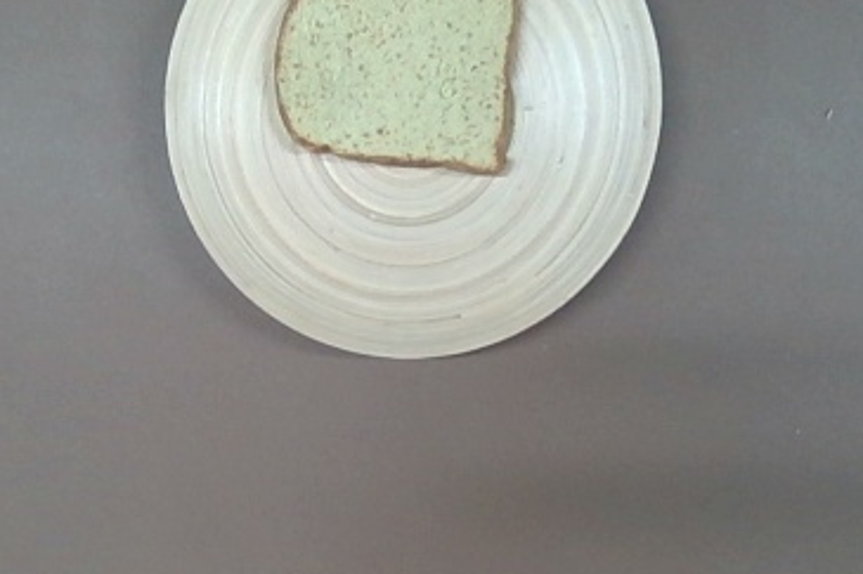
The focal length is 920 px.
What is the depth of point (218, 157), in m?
0.582
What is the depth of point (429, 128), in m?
0.566
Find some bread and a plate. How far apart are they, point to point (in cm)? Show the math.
Bread: at (393, 60), depth ≈ 55.8 cm
Plate: at (393, 261), depth ≈ 59.9 cm
Difference across the image ≈ 11.6 cm
Depth difference = 59.9 - 55.8 = 4.1 cm
Total distance = sqrt(difference across the image^2 + depth difference^2) = sqrt(11.6^2 + 4.1^2) = 12.3 cm
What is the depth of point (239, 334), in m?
0.628
